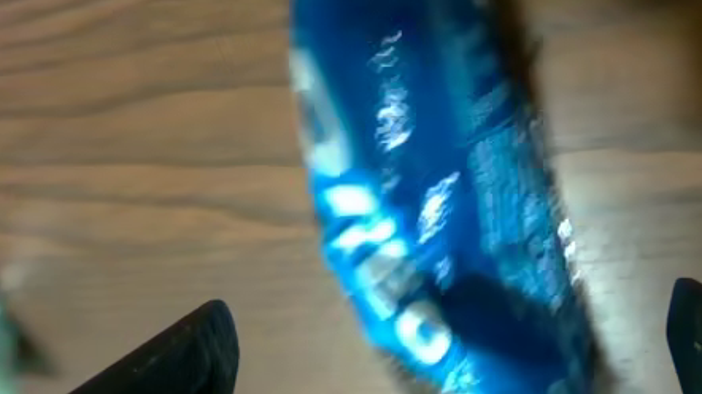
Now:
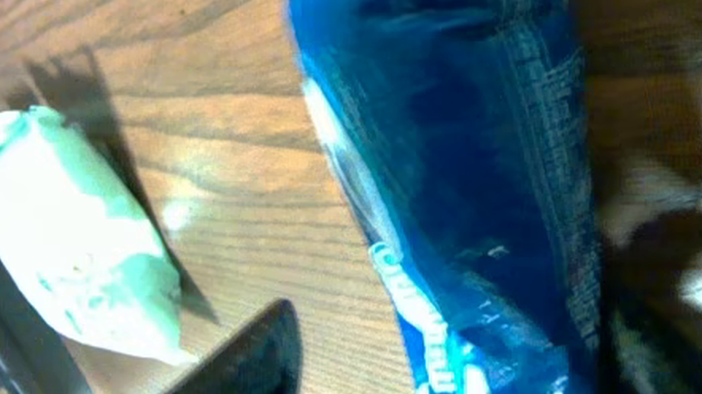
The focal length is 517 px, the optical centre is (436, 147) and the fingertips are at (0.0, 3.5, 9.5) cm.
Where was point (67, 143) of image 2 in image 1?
out of view
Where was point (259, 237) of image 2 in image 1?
[131, 286]
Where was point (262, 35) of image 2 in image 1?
[168, 124]
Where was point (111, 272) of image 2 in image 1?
out of view
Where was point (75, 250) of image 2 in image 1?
out of view
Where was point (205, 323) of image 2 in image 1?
[45, 382]
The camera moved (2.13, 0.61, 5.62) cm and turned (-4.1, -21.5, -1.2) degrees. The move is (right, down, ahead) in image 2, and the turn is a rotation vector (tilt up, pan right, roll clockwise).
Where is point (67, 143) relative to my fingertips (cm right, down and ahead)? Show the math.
In image 1: out of view, so can't triangulate
Estimated depth ~ 18.8 cm
Right of the camera ~ -13.6 cm
Down from the camera ~ -0.1 cm
From the fingertips = (right, down, depth) - fingertips = (-13.6, -0.1, 18.8) - (0.0, 3.5, 9.5) = (-13.6, -3.6, 9.3) cm
Would the fingertips close on that exact spot? no
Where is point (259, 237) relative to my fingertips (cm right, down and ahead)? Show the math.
In image 1: (131, 286)
Lens distortion: small
Corrected for the turn = (131, 286) rotated by (4.1, 21.5, 1.2) degrees = (354, 228)
Disparity in x = 354 - 259 = 95 px
Pixels from centre = 354 - 436 = -82 px
Depth = (focal length * move right - pixels from centre * move ahead) / disparity = (517 * 2.13 - (-82) * 5.62) / 95 = (1101.21 - (-460.84)) / 95 = 1562.05 / 95 = 16.4 cm
Right of the camera = (x - centre x) * depth / focal length = (259 - 436) * 16.4 / 517 = -5.6 cm
Down from the camera = (y - centre y) * depth / focal length = (237 - 147) * 16.4 / 517 = 2.9 cm
From the fingertips = (right, down, depth) - fingertips = (-5.6, 2.9, 16.4) - (0.0, 3.5, 9.5) = (-5.6, -0.6, 6.9) cm
Would the fingertips close on that exact spot? no
